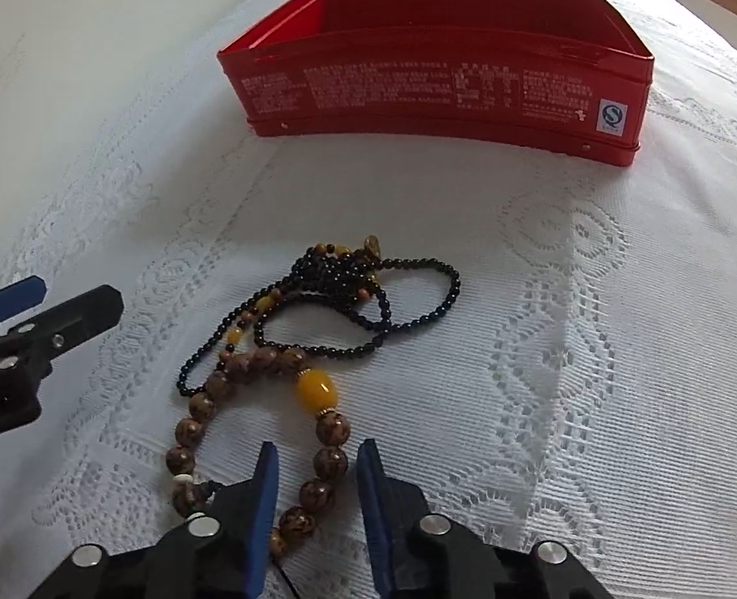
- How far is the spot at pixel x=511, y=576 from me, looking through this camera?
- 6.2 cm.
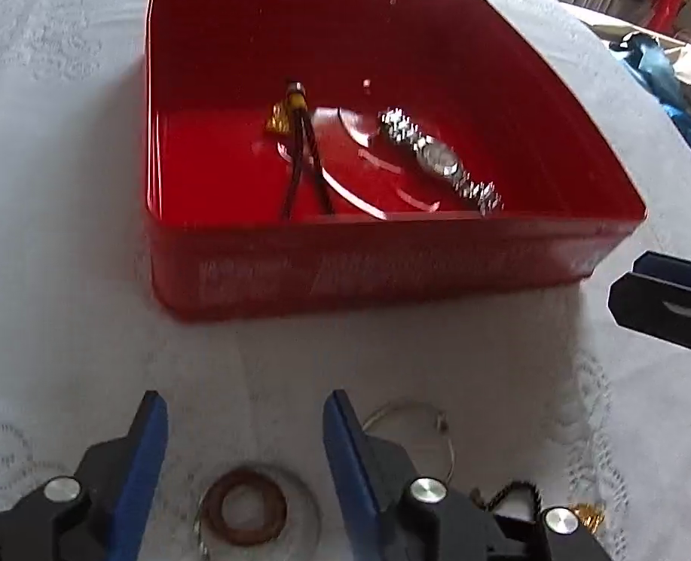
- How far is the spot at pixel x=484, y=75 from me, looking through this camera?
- 32.6 cm.
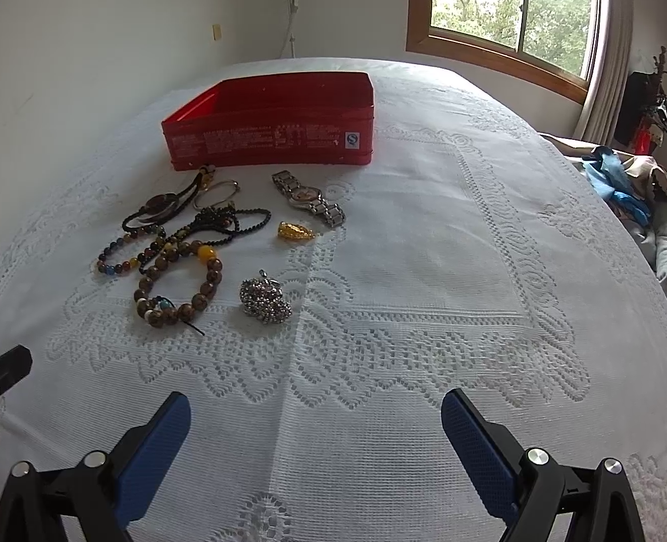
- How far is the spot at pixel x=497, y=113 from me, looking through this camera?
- 56.1 cm.
